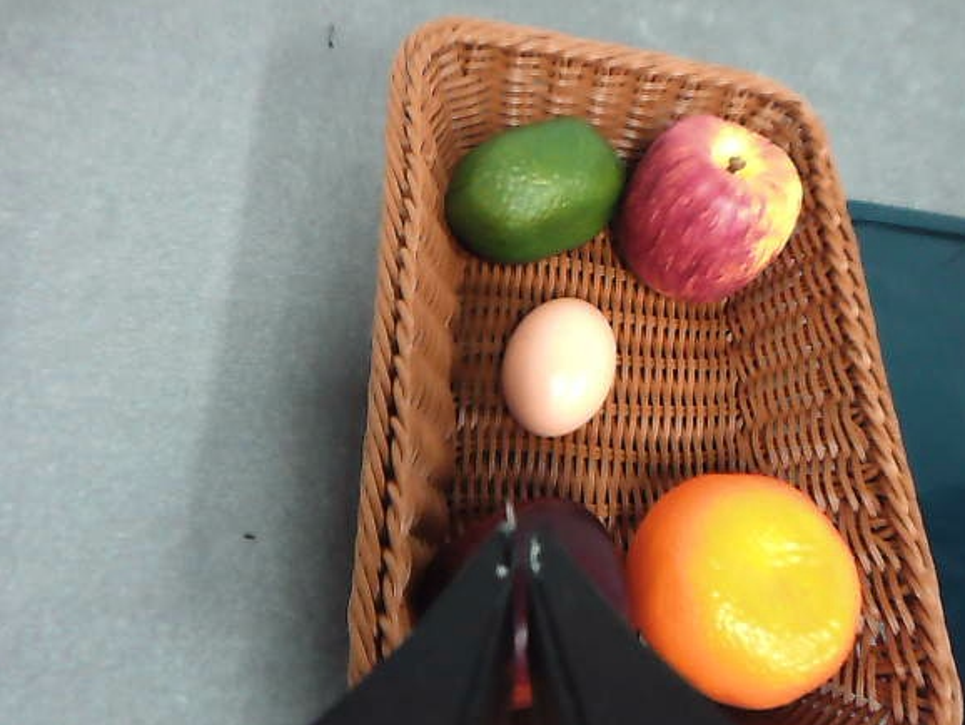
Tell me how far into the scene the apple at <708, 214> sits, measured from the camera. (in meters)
0.296 meters.
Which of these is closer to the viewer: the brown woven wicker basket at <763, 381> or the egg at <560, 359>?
The egg.
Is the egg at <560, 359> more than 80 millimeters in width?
No.
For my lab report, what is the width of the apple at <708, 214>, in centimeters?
6.8 centimeters.
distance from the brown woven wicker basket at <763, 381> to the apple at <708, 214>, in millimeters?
83 millimeters.
